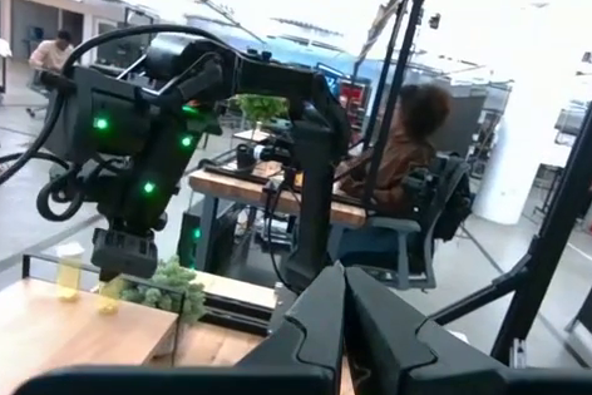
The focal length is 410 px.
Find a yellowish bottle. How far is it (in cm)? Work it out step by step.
Location: (68, 251)
Edge pixels: (69, 243), (69, 301)
Span in pixels = 301 - 243 = 58 px
True span ≈ 6.9 cm
Distance = focal length × true span / span in pixels = 410 × 6.9 / 58 = 48.8 cm
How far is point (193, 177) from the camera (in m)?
1.748
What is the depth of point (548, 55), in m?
4.415
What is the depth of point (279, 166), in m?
2.043
